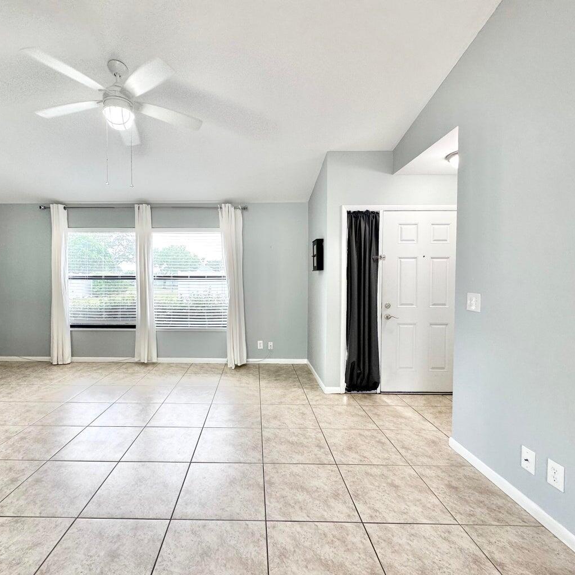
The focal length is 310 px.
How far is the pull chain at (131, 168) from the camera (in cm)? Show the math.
Edges: (131, 144), (132, 187)
Actual span ≈ 32.6 cm
Span in the image = √((132 - 131)² + (187 - 144)²) = 43 px
Depth = focal length × actual span / span in the image = 310 × 32.6 / 43 = 235.0 cm
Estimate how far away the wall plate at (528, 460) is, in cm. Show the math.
Edges: (522, 445), (534, 474)
Actual span ≈ 17.3 cm
Span in the image = √((534 - 522)² + (474 - 445)²) = 31 px
Depth = focal length × actual span / span in the image = 310 × 17.3 / 31 = 173.0 cm
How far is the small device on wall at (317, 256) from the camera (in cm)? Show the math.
Edges: (317, 238), (317, 271)
Actual span ≈ 39.1 cm
Span in the image = 271 - 238 = 33 px
Depth = focal length × actual span / span in the image = 310 × 39.1 / 33 = 367.3 cm
